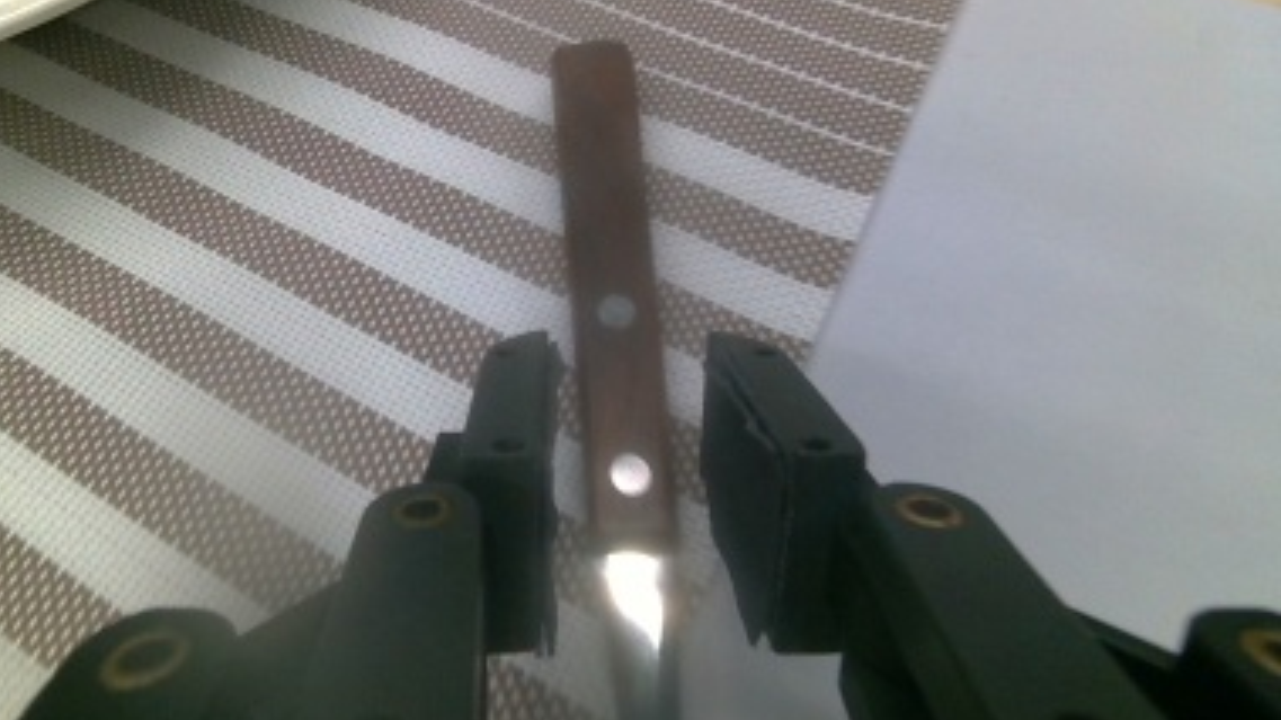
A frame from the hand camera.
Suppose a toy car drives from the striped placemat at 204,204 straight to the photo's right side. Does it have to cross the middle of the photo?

yes

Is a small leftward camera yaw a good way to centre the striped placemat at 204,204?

yes

